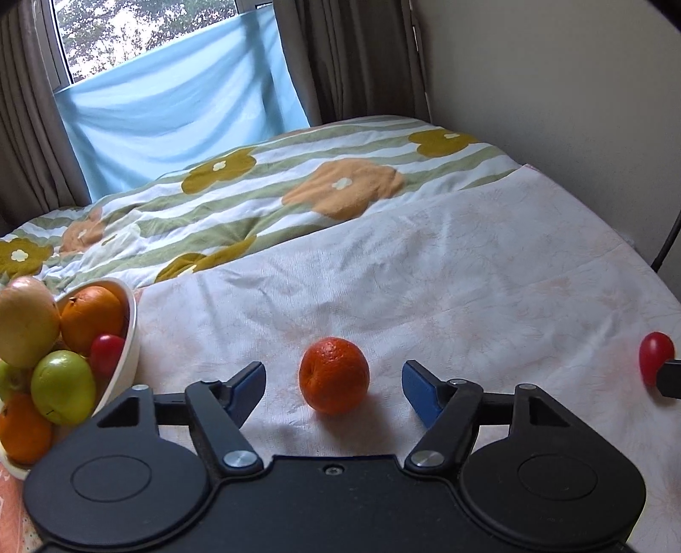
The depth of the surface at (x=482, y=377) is 16.1 cm.
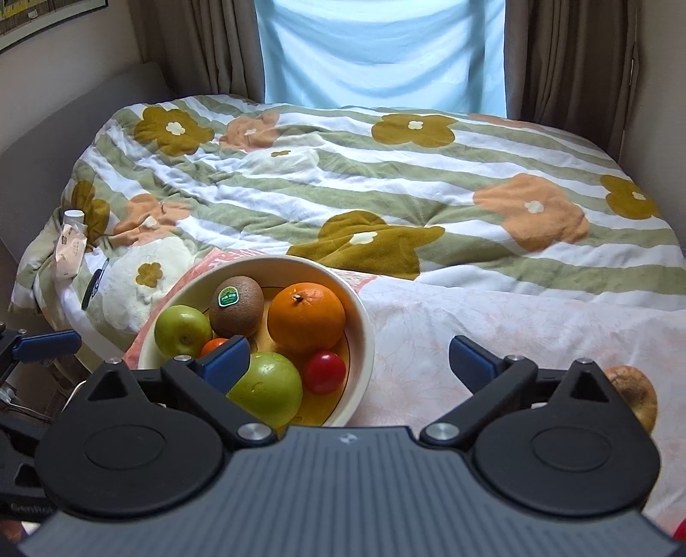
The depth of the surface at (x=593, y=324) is 24.2 cm.
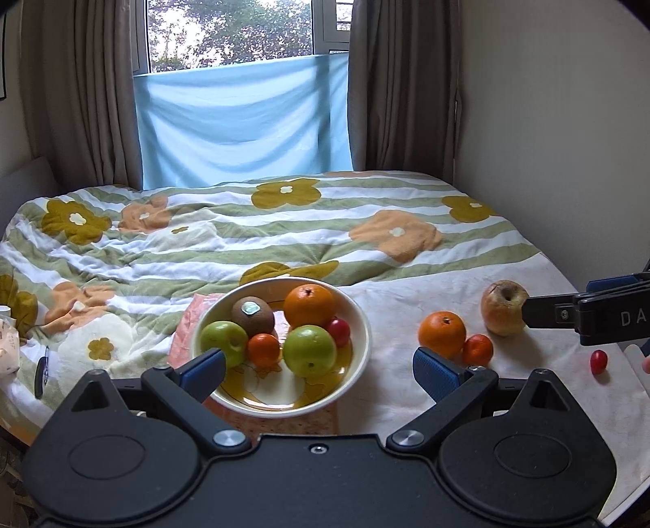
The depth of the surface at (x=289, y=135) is 144.9 cm.
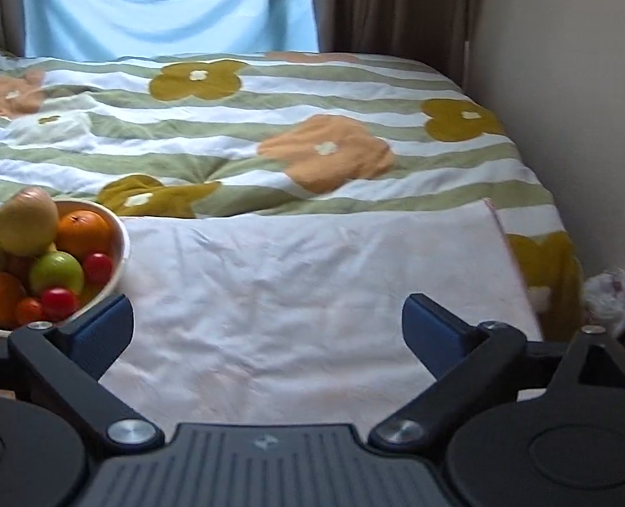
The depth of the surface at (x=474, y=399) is 7.1 cm.
